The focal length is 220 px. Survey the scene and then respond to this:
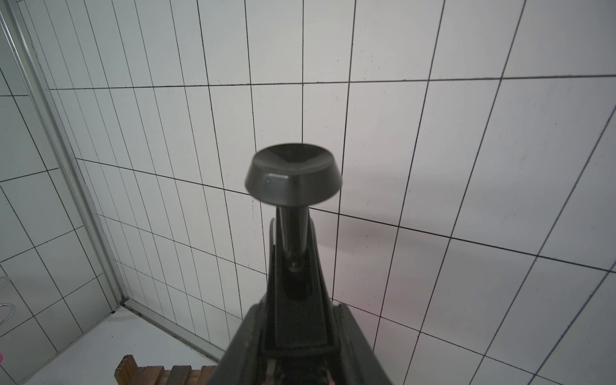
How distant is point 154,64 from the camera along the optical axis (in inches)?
14.05

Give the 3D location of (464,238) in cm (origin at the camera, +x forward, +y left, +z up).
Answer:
(25.1, -19.4, -5.0)

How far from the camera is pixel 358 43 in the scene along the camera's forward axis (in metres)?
0.228

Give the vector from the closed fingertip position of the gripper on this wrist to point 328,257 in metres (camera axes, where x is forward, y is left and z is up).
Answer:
(0.252, -0.046, -0.046)

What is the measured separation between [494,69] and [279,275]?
0.249 meters

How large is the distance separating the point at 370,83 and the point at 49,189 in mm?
823

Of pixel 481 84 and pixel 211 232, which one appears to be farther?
pixel 211 232

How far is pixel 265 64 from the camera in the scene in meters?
0.277

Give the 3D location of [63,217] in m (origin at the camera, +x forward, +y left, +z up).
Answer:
(0.606, 0.664, -0.065)

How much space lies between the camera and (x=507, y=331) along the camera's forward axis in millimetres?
268

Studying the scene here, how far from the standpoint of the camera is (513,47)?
182 mm

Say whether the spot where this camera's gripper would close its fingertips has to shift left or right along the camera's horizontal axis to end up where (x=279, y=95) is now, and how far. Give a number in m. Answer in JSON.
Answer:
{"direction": "left", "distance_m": 0.027}

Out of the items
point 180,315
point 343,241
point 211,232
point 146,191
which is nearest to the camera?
point 343,241

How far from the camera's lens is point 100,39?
39.1 centimetres

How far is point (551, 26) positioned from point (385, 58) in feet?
0.402

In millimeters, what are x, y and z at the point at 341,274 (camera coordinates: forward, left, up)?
(347, -68, -122)

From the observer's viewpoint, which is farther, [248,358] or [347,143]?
[347,143]

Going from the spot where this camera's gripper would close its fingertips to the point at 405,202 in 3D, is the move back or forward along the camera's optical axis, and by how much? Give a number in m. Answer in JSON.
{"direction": "forward", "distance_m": 0.170}

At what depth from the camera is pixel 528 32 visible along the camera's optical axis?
17.6 cm

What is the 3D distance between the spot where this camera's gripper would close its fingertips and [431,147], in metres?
0.220

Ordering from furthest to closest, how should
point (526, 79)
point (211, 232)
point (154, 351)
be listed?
point (154, 351)
point (211, 232)
point (526, 79)

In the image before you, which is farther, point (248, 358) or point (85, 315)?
point (85, 315)

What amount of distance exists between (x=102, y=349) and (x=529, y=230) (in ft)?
3.118

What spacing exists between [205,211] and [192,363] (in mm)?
414

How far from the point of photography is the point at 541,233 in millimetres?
219

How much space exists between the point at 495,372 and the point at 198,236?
0.543m

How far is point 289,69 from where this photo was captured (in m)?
0.267
